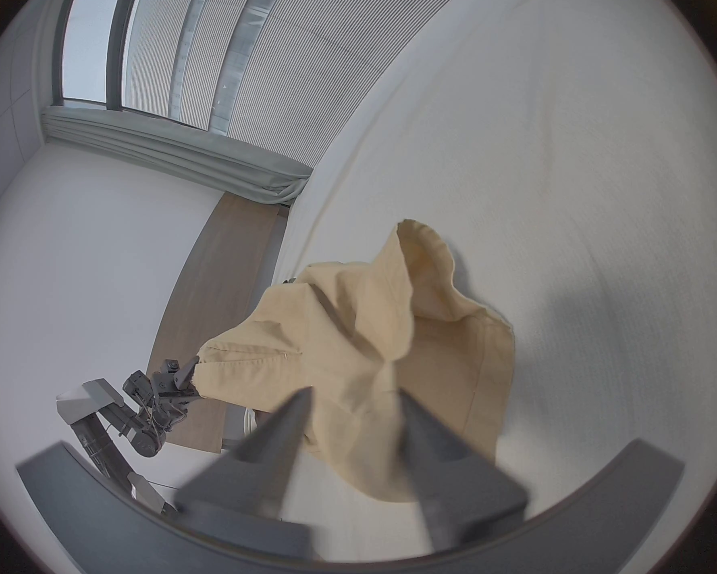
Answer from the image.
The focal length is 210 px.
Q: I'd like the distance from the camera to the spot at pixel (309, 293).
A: 8.0 inches
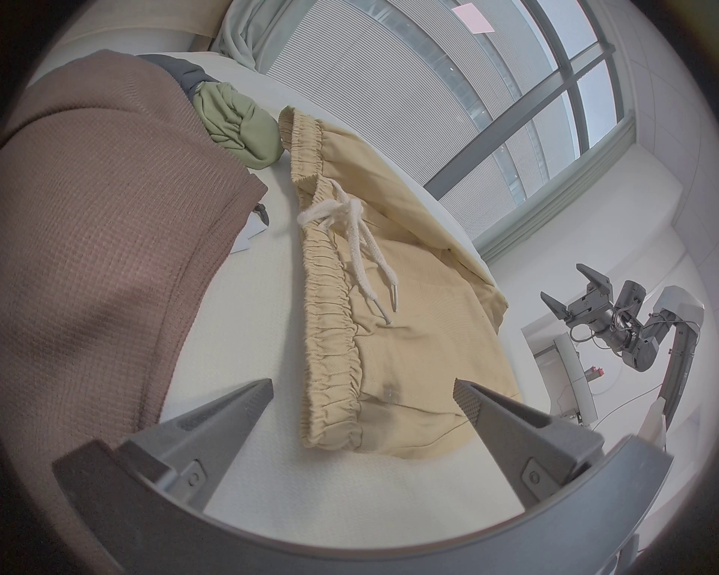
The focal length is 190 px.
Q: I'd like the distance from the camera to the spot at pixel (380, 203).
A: 7.1 inches
